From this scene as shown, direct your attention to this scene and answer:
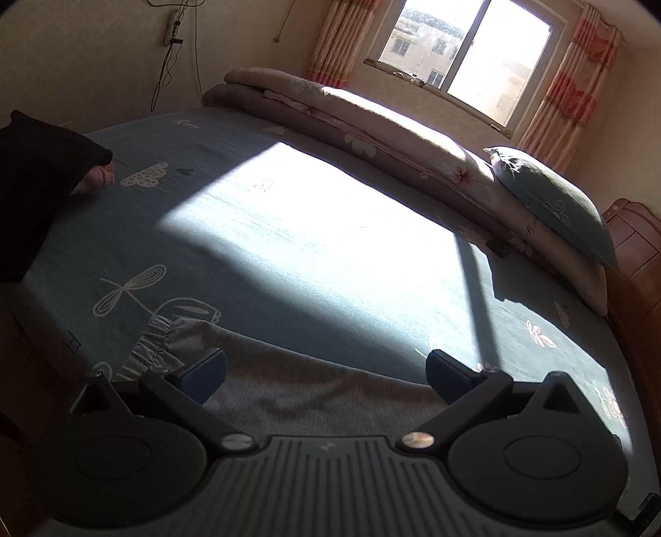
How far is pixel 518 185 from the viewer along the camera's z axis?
885 mm

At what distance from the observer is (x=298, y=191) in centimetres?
65.8

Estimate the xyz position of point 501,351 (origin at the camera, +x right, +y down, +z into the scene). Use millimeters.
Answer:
(332, 140, 511)

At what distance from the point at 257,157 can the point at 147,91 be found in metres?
1.037

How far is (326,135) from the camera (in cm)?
101.6

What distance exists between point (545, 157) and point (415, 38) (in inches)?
57.30

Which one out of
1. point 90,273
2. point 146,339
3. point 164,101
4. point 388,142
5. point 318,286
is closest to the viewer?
point 146,339

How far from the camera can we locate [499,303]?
0.645 meters

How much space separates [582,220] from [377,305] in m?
0.985

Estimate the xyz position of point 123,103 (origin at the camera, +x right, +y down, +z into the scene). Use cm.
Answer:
(-96.5, -82.7, 103.3)

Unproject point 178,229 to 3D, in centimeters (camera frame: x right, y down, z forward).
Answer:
(-23.0, -7.6, 43.2)

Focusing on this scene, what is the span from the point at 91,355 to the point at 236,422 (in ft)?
0.565

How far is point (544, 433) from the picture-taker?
5.1 cm

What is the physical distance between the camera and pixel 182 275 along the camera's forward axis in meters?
0.372

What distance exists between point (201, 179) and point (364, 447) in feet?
2.009

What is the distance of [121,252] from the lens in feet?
1.164

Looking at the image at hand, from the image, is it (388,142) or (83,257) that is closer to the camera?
(83,257)

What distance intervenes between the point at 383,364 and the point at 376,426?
9.4 centimetres

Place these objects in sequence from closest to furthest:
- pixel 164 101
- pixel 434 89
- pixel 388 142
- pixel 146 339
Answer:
pixel 146 339, pixel 388 142, pixel 164 101, pixel 434 89

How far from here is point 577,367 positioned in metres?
0.579

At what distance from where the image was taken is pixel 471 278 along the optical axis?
2.203 feet

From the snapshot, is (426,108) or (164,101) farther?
(426,108)

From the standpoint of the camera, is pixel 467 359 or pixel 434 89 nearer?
pixel 467 359
